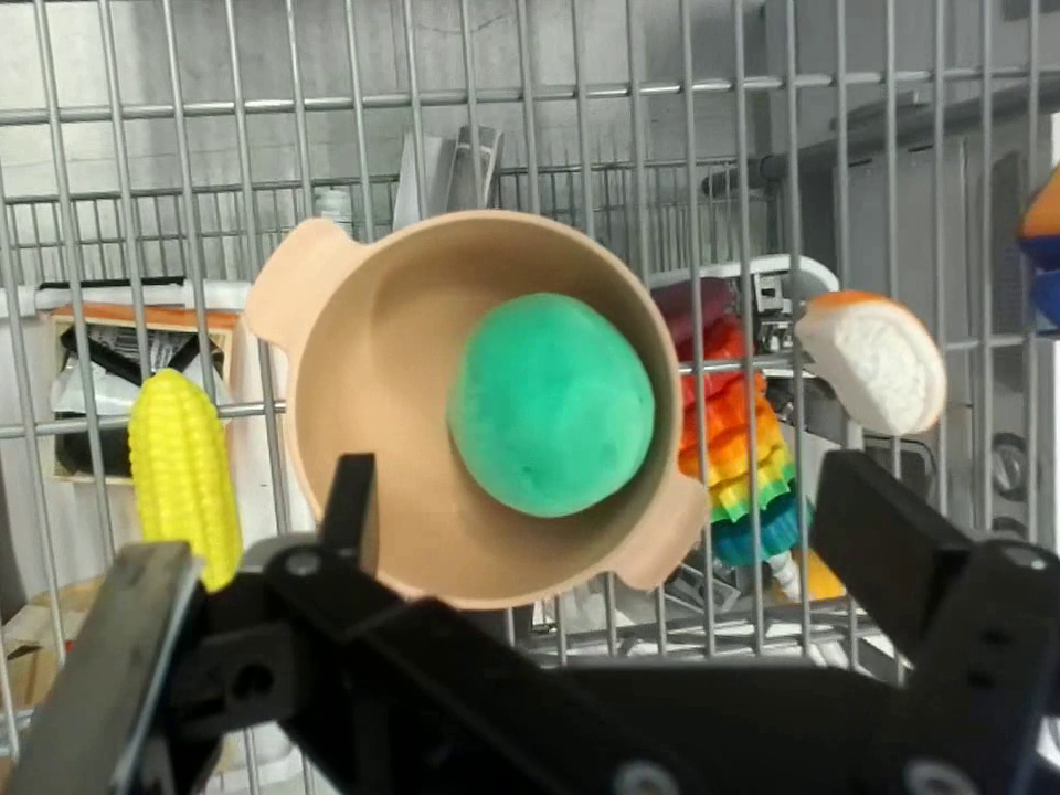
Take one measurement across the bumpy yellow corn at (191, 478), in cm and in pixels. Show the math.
Actual span ~ 3.0 cm
Opposite edges: (135, 488), (228, 473)
Apparent span = sqrt((228 - 135)**2 + (488 - 473)**2) = 94 px
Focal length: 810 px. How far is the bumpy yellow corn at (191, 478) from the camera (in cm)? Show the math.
Depth = focal length * actual span / apparent span = 810 * 3.0 / 94 = 25.9 cm
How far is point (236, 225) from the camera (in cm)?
93.3
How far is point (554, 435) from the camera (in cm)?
24.7
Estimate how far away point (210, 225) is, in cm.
93.0
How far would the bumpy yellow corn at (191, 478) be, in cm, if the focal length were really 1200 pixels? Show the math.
Depth = focal length * actual span / apparent span = 1200 * 3.0 / 94 = 38.3 cm
